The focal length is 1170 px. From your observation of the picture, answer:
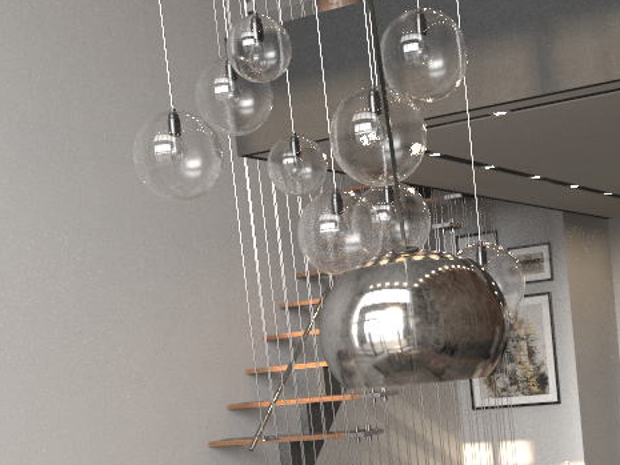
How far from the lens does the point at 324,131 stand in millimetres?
6027

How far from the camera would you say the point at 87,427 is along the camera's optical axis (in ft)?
22.1

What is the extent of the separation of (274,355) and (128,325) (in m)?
1.46

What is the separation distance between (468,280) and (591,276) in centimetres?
905

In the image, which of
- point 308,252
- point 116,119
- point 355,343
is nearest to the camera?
point 355,343

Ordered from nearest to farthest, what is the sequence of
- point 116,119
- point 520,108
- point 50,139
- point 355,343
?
point 355,343 → point 520,108 → point 50,139 → point 116,119

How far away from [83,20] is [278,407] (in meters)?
2.79

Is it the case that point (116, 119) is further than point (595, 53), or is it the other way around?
point (116, 119)

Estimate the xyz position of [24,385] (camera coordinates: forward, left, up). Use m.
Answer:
(6.42, 1.52, -0.83)

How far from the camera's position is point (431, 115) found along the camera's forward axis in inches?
225

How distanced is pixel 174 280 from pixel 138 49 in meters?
1.40

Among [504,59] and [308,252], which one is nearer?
[308,252]

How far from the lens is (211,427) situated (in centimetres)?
763

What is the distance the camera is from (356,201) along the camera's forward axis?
3279 mm

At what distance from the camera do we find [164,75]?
7837 mm

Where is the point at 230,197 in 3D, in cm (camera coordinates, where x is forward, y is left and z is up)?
(820, 53, 22)

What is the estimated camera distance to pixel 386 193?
11.5ft

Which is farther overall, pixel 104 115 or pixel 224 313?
pixel 224 313

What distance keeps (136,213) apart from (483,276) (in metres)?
5.66

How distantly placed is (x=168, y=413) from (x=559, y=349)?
4137 mm

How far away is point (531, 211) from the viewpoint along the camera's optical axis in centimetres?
1032

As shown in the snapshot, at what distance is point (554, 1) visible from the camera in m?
5.38

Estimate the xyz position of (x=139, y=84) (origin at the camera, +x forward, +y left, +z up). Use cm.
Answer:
(762, 102, 87)
